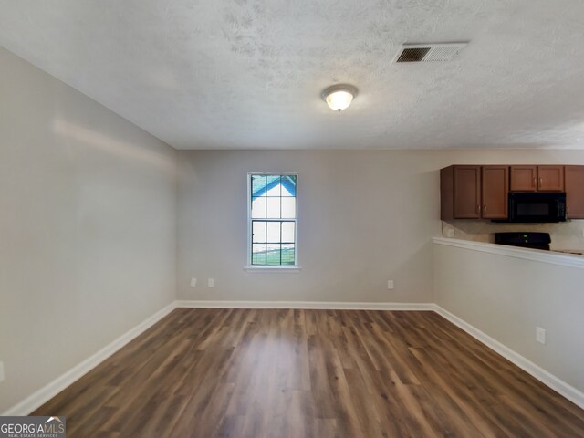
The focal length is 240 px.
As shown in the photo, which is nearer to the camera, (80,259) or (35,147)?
(35,147)

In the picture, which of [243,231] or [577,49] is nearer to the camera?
[577,49]

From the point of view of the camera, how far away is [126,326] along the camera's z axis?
2.71 m

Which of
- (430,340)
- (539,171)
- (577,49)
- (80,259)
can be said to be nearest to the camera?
(577,49)

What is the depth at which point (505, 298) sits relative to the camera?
2502 mm

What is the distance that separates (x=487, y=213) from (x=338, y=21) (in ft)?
11.2

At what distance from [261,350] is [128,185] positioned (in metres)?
2.34

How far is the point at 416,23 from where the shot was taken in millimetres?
1348

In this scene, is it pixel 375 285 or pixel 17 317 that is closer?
pixel 17 317

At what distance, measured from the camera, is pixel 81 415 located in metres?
1.67

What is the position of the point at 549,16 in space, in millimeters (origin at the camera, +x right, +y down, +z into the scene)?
(1395, -1094, 1306)

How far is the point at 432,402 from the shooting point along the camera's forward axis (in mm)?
1804

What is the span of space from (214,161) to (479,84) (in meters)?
3.30

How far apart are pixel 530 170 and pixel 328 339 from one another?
12.1 ft

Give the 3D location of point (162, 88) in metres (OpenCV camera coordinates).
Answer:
(-1.08, -1.10, 2.03)

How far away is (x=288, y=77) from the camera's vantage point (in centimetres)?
186

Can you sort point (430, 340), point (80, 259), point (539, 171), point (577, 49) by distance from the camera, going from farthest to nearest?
point (539, 171) > point (430, 340) > point (80, 259) > point (577, 49)

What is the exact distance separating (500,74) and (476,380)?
97.4 inches

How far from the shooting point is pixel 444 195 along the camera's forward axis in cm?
362

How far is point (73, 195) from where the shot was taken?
2076mm

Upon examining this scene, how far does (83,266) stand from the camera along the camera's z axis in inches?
85.4

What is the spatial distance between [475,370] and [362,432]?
1.40 m

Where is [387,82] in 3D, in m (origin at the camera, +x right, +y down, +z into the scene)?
(0.76, -1.09, 1.93)
